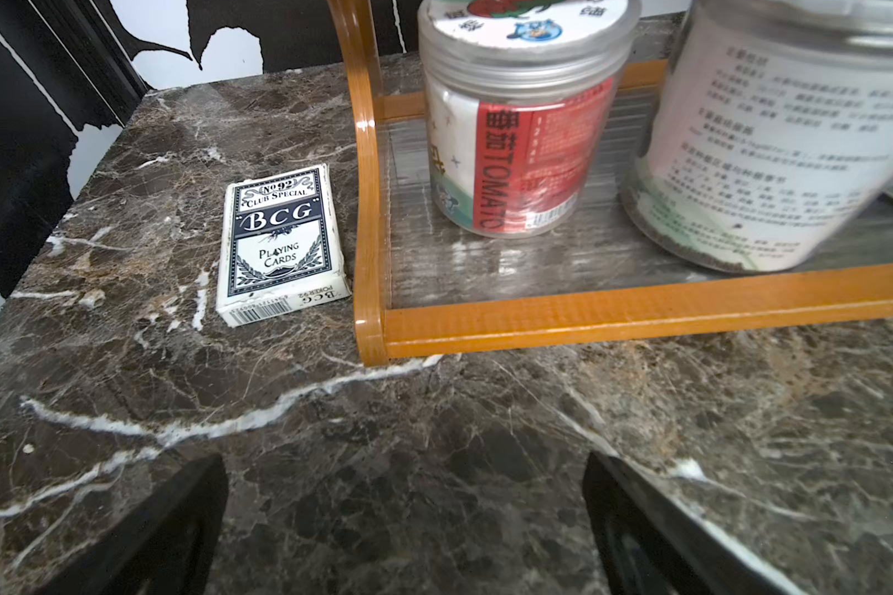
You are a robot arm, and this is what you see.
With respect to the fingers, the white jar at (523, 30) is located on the right.
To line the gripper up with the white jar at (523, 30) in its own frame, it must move 10 cm up.
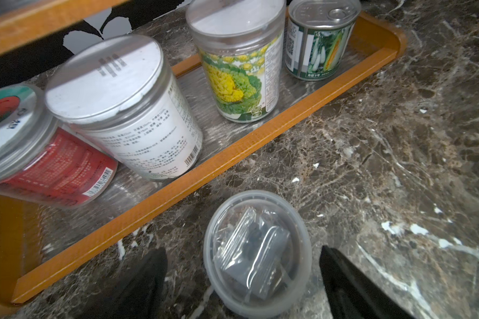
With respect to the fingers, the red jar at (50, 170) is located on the left.
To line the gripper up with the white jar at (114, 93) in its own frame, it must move 7 cm up.
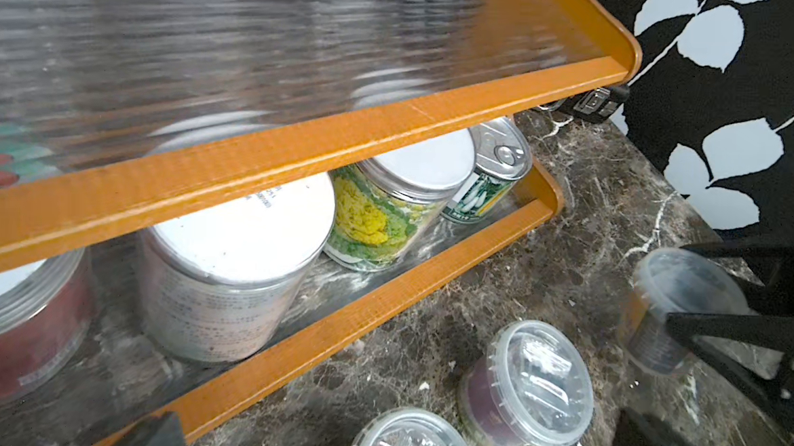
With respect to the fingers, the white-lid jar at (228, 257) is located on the left.
